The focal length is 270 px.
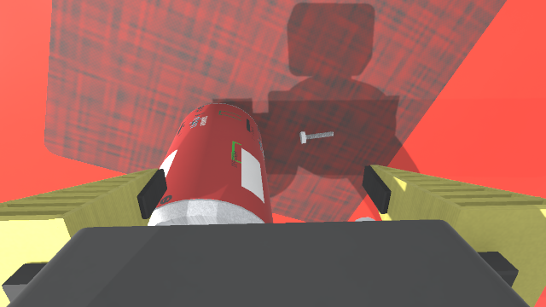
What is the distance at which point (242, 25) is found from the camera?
0.183 meters

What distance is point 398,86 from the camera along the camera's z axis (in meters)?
0.216

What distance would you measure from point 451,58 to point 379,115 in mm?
66

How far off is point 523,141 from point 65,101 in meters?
0.391

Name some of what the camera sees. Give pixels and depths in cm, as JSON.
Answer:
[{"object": "can", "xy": [215, 170], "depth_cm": 12.4}, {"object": "bolt", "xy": [314, 136], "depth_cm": 22.3}]

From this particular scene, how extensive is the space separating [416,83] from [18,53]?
0.931ft

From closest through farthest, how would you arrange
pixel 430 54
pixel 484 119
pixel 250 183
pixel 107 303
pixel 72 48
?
1. pixel 107 303
2. pixel 250 183
3. pixel 72 48
4. pixel 430 54
5. pixel 484 119

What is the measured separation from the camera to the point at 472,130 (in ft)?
0.800

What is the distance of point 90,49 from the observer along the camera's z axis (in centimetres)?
18.1

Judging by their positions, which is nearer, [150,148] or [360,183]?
[150,148]

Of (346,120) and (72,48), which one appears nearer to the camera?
(72,48)

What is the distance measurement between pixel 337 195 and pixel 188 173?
17.8 cm

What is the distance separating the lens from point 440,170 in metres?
0.262

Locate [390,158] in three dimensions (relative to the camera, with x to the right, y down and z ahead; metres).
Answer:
(0.108, 0.004, 0.249)

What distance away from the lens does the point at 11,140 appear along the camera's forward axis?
0.675ft

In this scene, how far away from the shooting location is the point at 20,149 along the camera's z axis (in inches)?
8.27

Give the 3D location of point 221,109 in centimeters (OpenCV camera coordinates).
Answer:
(-3.7, -3.1, 19.2)

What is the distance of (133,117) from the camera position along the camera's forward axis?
8.12 inches
